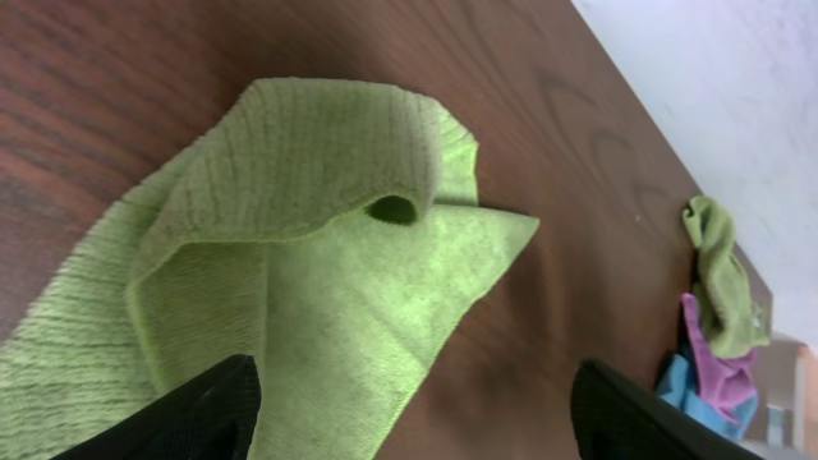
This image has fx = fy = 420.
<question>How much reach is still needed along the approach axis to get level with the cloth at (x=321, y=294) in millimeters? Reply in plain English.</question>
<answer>Around 113 millimetres forward.</answer>
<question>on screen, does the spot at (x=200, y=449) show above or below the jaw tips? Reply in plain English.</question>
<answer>In the picture, the spot at (x=200, y=449) is below the jaw tips.</answer>
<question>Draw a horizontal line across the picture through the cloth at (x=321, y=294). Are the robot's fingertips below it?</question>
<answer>Yes.</answer>
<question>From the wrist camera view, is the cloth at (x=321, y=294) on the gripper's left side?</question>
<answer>yes</answer>
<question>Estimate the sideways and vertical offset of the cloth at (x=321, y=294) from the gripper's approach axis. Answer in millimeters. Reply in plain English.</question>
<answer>It's 48 millimetres left and 56 millimetres down.</answer>
